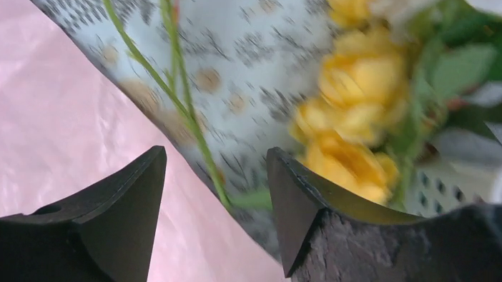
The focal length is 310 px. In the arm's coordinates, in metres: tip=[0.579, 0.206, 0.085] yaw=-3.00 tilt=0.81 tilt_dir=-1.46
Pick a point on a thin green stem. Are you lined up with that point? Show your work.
Thin green stem: pixel (198, 132)
Spot straight below the gripper: (213, 131)
Error right in the image ≈ -0.011 m
Error up in the image ≈ 0.000 m
Image right, in the arm's axes = (cos(yaw), sin(yaw)) = (cos(-3.00), sin(-3.00)) = (-0.990, -0.141)
Image up, in the arm's axes = (-sin(yaw), cos(yaw)) = (0.141, -0.990)
Move = error right · image right + error up · image up = -0.011 · (-0.990, -0.141) + 0.000 · (0.141, -0.990) = (0.011, 0.002) m
New position = tip + move = (0.579, 0.206) + (0.011, 0.002) = (0.590, 0.208) m
Length of the move = √(0.011² + 0.002²) = 0.011 m
Lined up (within 0.02 m)? 0.011 < 0.02, so yes
